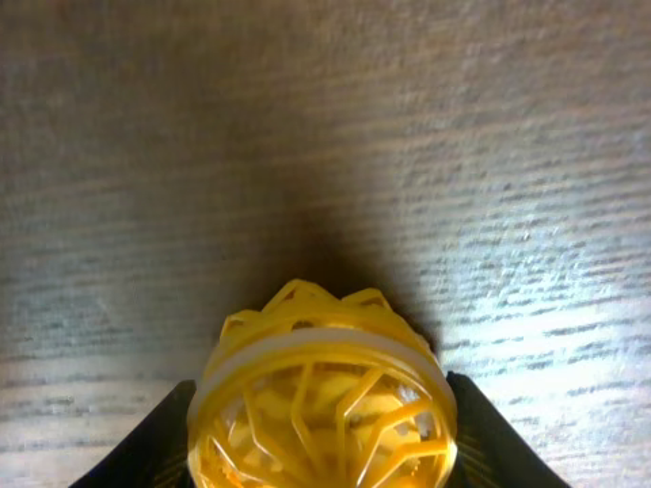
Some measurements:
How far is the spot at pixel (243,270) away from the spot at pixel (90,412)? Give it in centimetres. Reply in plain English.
That's roughly 5.7 cm.
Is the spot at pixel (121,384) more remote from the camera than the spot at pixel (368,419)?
Yes
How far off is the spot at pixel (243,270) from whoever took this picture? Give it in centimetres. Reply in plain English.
It's about 9.2 cm away.
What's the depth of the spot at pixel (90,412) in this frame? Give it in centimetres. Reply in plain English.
10.6 cm or so.
